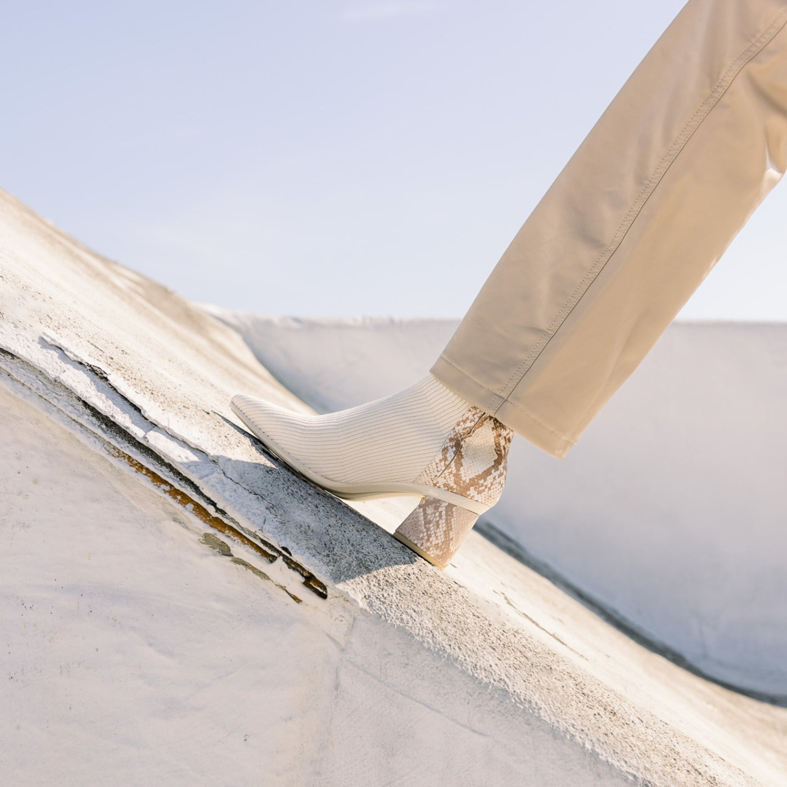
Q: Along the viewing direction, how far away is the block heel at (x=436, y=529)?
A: 771 mm
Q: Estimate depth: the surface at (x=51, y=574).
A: 660 mm
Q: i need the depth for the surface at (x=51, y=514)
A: 661 mm
